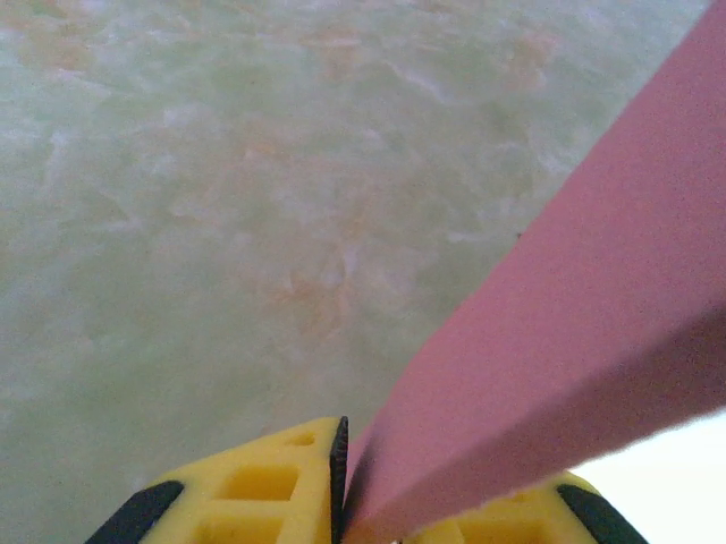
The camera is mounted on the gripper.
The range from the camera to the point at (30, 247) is 0.138 meters.
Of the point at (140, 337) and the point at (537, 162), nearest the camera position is the point at (140, 337).
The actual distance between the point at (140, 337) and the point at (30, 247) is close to 0.047 meters.
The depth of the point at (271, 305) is 0.148 meters.
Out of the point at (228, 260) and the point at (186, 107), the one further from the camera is the point at (186, 107).
